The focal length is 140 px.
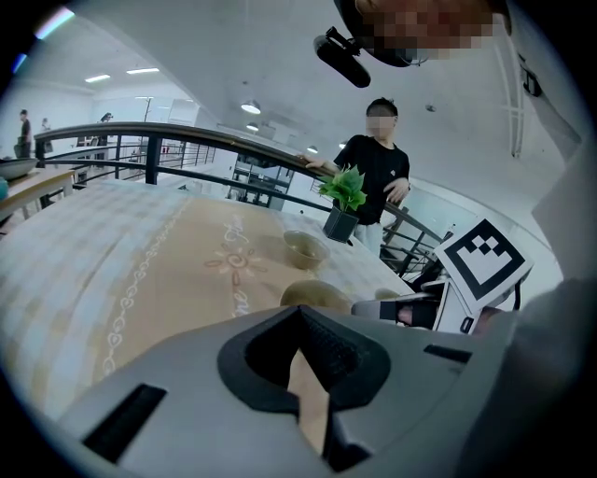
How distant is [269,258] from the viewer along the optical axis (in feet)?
1.036

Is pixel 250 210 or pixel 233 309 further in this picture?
pixel 250 210

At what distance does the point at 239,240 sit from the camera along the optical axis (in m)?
0.329

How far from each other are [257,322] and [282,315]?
1.8 centimetres

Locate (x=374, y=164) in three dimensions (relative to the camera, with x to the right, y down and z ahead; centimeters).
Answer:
(46.8, -43.6, 74.0)

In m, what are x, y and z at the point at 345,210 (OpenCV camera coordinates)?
(0.179, -0.096, 0.502)

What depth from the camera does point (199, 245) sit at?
0.253m

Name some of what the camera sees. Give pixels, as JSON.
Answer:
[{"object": "railing", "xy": [186, 141]}]

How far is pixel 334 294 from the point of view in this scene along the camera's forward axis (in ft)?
0.634

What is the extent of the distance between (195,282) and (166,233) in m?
0.149

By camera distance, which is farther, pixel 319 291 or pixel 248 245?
pixel 248 245

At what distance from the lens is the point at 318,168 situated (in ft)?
2.474

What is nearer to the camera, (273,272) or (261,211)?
(273,272)

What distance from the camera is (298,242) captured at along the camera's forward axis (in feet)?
1.199

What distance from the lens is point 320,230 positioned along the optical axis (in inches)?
25.73

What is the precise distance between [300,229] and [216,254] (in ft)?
1.187

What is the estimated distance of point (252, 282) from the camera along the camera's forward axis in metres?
0.233

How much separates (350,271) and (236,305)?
0.338m
